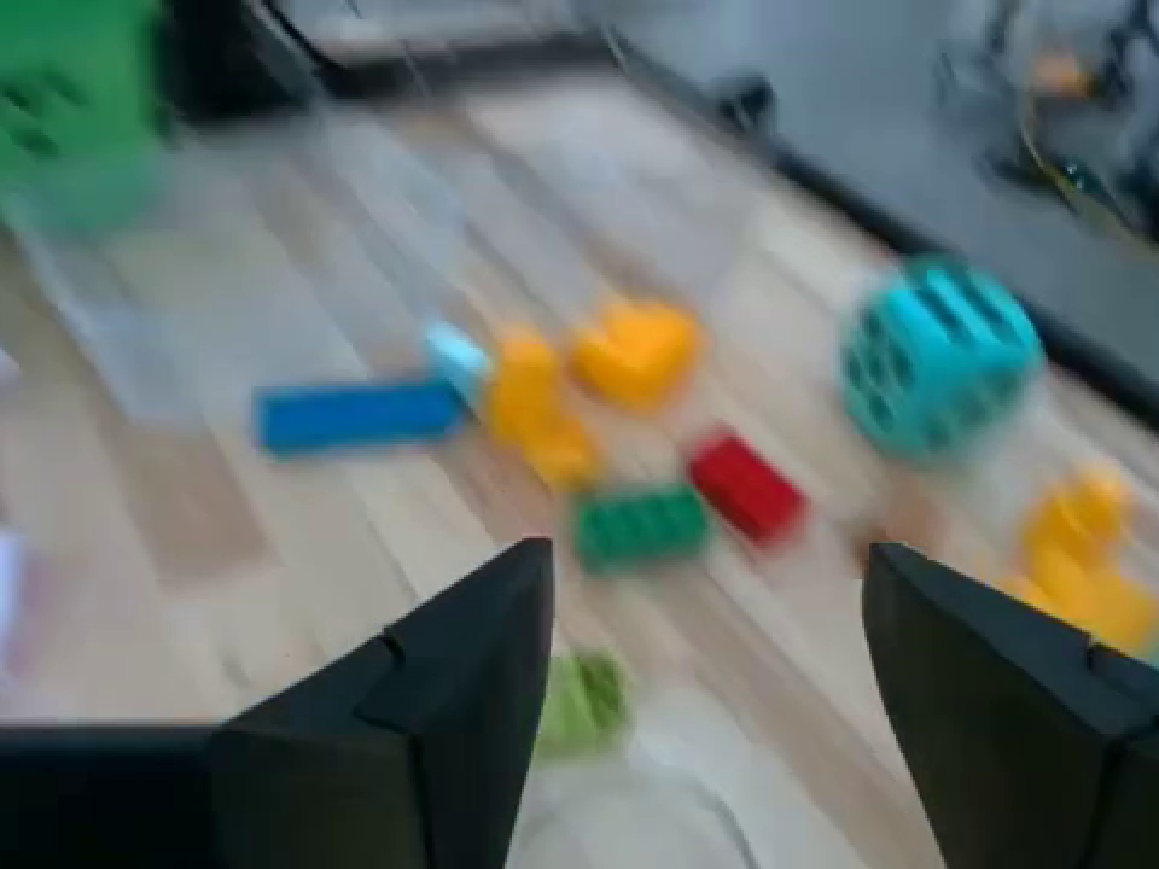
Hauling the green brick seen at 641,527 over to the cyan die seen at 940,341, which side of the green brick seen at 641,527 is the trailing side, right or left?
Left.
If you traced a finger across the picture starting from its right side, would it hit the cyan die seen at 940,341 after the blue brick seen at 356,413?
No.
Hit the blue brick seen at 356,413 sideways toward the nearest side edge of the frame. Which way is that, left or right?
Left.
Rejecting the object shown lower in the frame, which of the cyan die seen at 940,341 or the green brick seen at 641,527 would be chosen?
The cyan die.
